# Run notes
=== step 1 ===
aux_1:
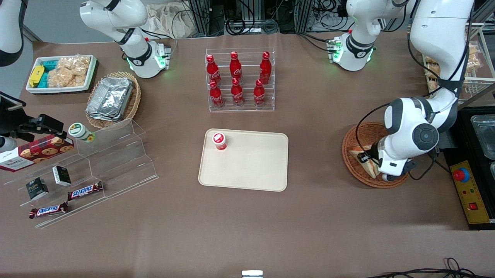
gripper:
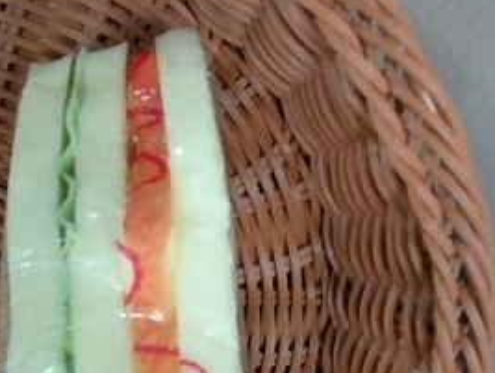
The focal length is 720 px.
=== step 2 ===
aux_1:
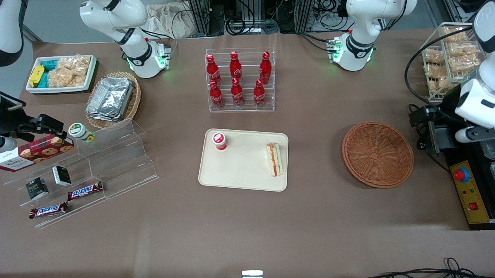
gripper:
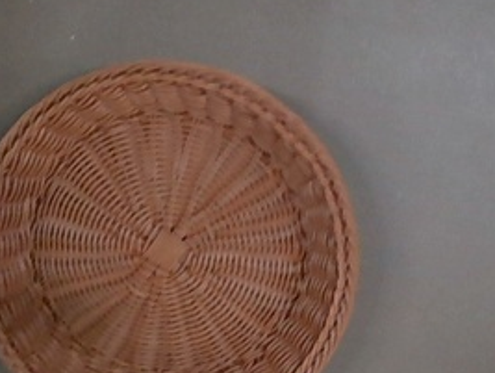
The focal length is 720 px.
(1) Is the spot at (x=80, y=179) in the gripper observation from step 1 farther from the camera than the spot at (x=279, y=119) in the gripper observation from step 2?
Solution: Nope
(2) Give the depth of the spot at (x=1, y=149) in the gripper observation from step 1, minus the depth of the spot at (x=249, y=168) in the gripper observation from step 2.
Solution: -35.4 cm
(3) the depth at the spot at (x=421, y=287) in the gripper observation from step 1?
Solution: 17.2 cm
